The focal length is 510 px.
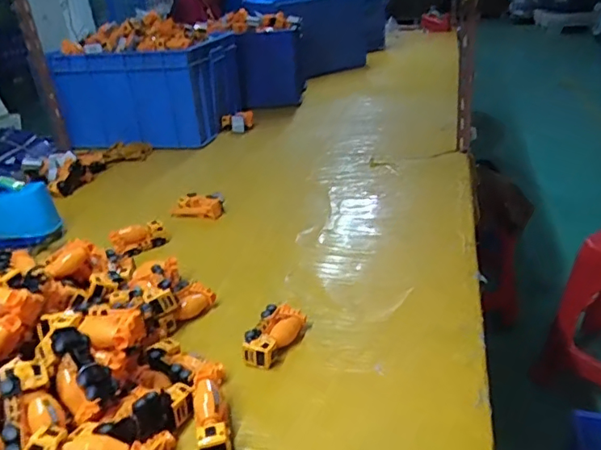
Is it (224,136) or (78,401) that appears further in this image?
(224,136)

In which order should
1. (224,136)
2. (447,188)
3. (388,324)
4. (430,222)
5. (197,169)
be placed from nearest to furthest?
(388,324) → (430,222) → (447,188) → (197,169) → (224,136)

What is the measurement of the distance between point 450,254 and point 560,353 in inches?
28.19

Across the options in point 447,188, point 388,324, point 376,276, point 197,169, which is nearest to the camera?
point 388,324

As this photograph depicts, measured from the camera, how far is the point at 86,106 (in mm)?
1615

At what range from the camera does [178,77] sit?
1.51 m

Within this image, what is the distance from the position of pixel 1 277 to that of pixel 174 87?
940 mm

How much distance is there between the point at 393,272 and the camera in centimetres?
86.1

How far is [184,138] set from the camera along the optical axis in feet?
5.28

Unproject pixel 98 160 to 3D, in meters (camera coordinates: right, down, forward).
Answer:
(-0.572, -0.182, 1.452)

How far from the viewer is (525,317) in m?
1.73

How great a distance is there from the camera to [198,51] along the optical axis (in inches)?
61.10

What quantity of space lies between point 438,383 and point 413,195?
54.1 cm

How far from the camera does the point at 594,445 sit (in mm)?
1104

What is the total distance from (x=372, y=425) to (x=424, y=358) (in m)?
0.14

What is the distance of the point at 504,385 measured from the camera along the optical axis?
1349 millimetres

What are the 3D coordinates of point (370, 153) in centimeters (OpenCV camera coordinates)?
(19.4, -19.8, 142.3)

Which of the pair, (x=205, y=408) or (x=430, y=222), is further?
(x=430, y=222)

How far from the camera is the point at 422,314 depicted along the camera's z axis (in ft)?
2.48

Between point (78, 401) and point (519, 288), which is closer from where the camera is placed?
point (78, 401)

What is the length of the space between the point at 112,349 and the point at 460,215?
2.316 ft

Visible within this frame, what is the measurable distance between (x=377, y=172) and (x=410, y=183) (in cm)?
13.2

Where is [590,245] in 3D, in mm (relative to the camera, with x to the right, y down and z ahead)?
(730, 52, 1294)
